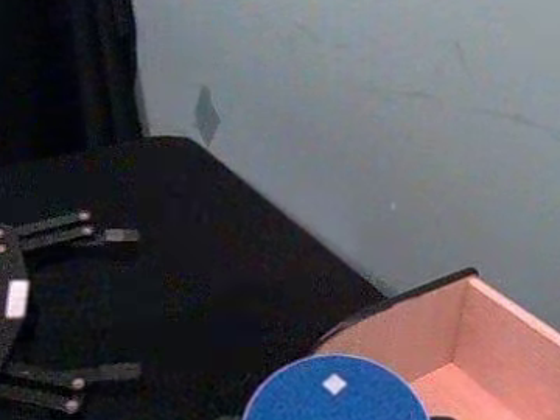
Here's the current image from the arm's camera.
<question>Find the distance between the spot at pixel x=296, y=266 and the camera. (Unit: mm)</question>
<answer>546</answer>
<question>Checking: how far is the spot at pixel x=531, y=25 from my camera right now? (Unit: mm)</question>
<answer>330</answer>
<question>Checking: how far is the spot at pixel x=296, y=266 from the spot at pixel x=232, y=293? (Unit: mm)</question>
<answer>67</answer>
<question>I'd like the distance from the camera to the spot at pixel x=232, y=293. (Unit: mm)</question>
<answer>511</answer>
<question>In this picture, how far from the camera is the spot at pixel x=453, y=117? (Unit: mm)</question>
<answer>397</answer>
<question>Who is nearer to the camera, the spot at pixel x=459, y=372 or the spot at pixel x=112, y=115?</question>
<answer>spot at pixel x=459, y=372</answer>
